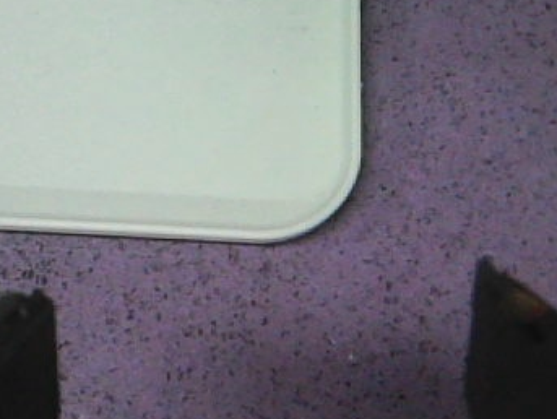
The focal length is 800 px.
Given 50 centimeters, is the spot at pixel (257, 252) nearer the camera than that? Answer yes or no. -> Yes.
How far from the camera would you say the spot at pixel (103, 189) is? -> Estimated at 27.9 centimeters.
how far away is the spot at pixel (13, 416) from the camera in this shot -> About 10.1 centimeters.
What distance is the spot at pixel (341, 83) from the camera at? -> The spot at pixel (341, 83) sits about 29.8 centimeters away.
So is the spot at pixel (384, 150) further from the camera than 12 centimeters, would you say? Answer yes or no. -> Yes.
